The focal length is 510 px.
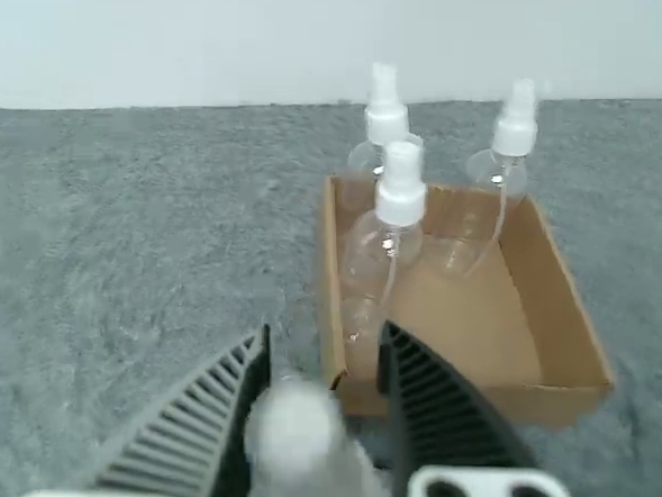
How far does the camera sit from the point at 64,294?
36.6 centimetres

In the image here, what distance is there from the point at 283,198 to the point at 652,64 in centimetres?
53.8

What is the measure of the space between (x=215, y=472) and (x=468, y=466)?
1.52 inches

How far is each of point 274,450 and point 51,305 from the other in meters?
0.304

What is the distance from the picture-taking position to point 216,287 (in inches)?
15.15

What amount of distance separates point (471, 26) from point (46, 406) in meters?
0.558

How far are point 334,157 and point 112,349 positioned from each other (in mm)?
275

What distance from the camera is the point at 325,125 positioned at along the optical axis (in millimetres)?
537

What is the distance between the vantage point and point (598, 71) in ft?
2.154

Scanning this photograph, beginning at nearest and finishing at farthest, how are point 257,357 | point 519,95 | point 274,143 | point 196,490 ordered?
point 196,490
point 257,357
point 519,95
point 274,143

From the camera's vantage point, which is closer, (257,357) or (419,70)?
(257,357)

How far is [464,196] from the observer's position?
41.3 centimetres

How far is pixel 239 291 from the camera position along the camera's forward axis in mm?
384

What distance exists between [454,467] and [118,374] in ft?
0.981

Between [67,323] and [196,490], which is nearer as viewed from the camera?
[196,490]

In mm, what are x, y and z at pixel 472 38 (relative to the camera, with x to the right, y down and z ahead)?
(165, -244, 599)

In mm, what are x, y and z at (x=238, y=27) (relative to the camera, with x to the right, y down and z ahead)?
(-96, -231, 536)

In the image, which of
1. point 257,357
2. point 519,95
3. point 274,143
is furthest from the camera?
point 274,143

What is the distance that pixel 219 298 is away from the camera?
14.88 inches

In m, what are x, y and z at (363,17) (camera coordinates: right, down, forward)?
(0.035, -0.249, 0.555)

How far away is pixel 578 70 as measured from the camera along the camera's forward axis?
0.652 meters

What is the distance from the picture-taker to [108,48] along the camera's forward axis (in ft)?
1.721

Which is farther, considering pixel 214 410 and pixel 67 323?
pixel 67 323
